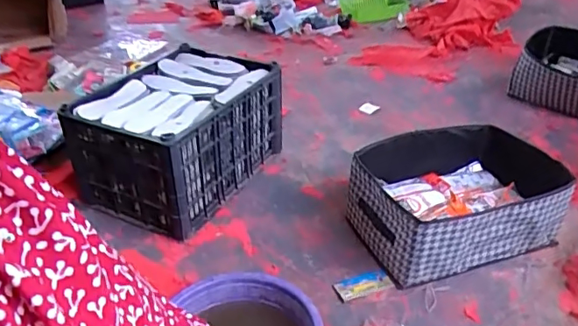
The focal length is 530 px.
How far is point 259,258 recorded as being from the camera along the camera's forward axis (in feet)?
4.157

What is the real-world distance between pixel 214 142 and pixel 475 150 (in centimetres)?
69.1

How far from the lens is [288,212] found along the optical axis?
1.478 metres

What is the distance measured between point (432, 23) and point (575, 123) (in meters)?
0.968

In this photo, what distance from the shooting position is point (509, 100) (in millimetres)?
1945

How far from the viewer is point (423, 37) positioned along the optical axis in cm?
248.6

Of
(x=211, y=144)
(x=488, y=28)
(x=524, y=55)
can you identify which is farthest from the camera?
(x=488, y=28)

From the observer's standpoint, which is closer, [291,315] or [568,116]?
[291,315]

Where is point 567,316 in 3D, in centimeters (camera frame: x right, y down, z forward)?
(56.8, 31.4, 107.4)

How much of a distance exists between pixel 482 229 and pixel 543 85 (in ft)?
3.198

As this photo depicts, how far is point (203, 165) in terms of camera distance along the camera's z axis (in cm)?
133.0

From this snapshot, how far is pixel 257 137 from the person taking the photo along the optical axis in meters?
1.533

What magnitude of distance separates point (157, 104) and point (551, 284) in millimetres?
1008

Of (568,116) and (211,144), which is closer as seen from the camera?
(211,144)

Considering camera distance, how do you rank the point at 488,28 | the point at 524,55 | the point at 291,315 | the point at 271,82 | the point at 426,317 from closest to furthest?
the point at 291,315, the point at 426,317, the point at 271,82, the point at 524,55, the point at 488,28

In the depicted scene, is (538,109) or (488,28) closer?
(538,109)

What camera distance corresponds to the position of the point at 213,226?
134.8 cm

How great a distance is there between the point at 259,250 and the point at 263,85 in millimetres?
456

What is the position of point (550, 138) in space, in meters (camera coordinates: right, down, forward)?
(0.847, -0.078, 1.703)

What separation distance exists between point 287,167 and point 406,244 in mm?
571

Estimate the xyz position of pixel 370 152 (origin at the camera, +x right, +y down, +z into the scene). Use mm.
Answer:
(201, -25, 1303)

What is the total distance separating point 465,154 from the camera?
1.397 metres

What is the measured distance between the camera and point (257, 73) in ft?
4.893
